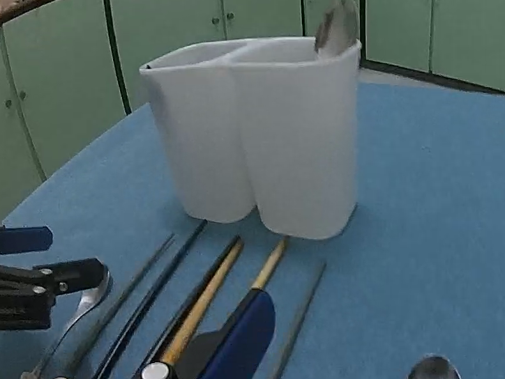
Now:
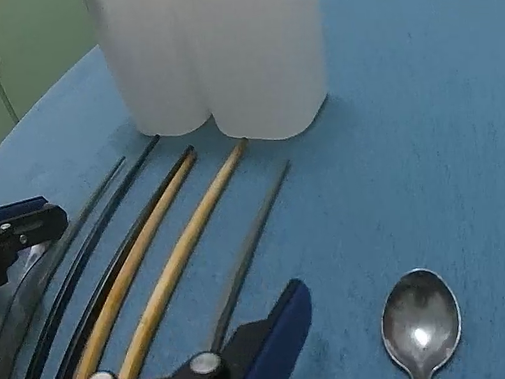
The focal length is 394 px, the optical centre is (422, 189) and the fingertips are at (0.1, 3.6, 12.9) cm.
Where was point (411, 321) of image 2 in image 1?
out of view
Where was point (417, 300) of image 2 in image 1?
[431, 375]
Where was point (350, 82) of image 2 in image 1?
[376, 191]
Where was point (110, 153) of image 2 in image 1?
[157, 226]
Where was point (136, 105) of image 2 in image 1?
[189, 192]
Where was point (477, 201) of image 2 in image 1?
[482, 302]
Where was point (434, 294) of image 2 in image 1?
[444, 372]
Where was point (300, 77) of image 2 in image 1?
[340, 190]
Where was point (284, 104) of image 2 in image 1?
[323, 211]
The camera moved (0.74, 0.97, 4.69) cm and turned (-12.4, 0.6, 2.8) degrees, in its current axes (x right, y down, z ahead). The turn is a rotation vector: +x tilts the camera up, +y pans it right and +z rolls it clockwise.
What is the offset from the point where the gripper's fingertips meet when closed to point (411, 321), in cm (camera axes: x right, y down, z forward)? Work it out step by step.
In image 1: out of view, so can't triangulate
Estimated depth ≈ 13.3 cm
Right of the camera = (x - centre x) · depth / focal length = (411 - 422) · 13.3 / 394 = -0.4 cm
Down from the camera = (y - centre y) · depth / focal length = (321 - 189) · 13.3 / 394 = 4.5 cm
Offset = (right, down, depth) - fingertips = (-0.4, 4.5, 13.3) - (0.1, 3.6, 12.9) = (-0.5, 0.9, 0.4) cm
Between the fingers? maybe
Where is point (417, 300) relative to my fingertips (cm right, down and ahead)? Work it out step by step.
In image 1: (431, 375)
Lens distortion: too large to triangulate
Estimated depth ≈ 13.7 cm
Right of the camera = (x - centre x) · depth / focal length = (417 - 422) · 13.7 / 394 = -0.2 cm
Down from the camera = (y - centre y) · depth / focal length = (300 - 189) · 13.7 / 394 = 3.9 cm
Offset = (right, down, depth) - fingertips = (-0.2, 3.9, 13.7) - (0.1, 3.6, 12.9) = (-0.3, 0.3, 0.8) cm
Between the fingers? maybe
